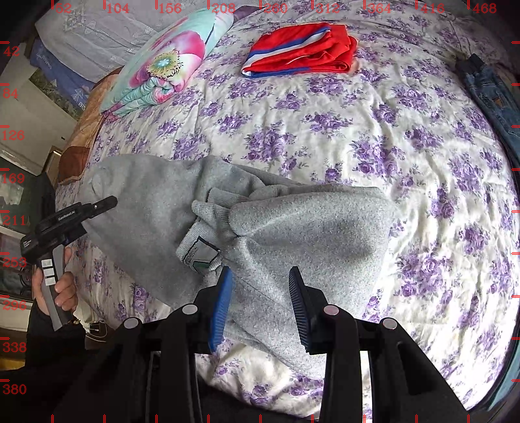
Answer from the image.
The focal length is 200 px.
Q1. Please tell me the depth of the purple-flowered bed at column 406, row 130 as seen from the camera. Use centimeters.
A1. The purple-flowered bed at column 406, row 130 sits about 21.3 cm away.

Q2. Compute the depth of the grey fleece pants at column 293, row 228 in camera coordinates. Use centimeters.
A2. Estimated at 17.0 cm.

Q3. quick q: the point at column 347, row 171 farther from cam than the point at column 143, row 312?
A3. no

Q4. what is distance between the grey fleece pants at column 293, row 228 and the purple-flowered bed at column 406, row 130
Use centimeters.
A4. I get 23.4 cm.

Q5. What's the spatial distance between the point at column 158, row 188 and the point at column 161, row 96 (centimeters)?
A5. It comes to 30.9 cm.

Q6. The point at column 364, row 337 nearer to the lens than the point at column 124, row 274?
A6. yes

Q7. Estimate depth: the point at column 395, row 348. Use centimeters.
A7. Approximately 5.0 cm.

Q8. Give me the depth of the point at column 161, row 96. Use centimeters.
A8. 38.3 cm from the camera.

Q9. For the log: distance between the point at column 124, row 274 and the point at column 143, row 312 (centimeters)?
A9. That's roughly 8.2 cm.

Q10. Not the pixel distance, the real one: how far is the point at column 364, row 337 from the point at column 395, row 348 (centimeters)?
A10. The distance is about 1.6 cm.

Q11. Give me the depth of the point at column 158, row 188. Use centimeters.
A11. Its depth is about 25.9 cm.

